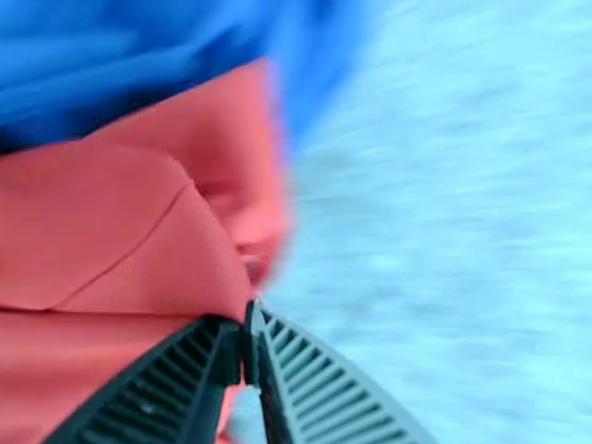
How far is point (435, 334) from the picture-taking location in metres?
0.207

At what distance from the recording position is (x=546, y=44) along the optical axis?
0.224 metres

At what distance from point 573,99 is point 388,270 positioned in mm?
103

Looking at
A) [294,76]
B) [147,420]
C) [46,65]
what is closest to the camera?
[147,420]

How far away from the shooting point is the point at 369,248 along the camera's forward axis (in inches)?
8.18

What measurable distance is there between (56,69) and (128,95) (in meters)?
0.023

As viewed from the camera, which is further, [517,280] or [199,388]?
[517,280]

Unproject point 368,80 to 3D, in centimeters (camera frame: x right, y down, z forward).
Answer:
(2.8, -5.6, 21.4)

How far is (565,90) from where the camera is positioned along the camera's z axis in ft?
0.732

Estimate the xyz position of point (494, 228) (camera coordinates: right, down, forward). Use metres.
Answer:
(0.077, 0.003, 0.214)

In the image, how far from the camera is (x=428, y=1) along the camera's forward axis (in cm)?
22.0

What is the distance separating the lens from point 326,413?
91 millimetres

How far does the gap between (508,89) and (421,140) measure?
4.1cm

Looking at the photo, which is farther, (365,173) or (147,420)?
(365,173)

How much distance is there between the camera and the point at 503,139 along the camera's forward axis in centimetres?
21.8

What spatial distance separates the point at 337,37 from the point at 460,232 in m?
0.088

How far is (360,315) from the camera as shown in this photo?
20.5cm

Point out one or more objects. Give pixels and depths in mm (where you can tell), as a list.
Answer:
- blue shirt (69, 46): 168 mm
- red shirt (69, 236)
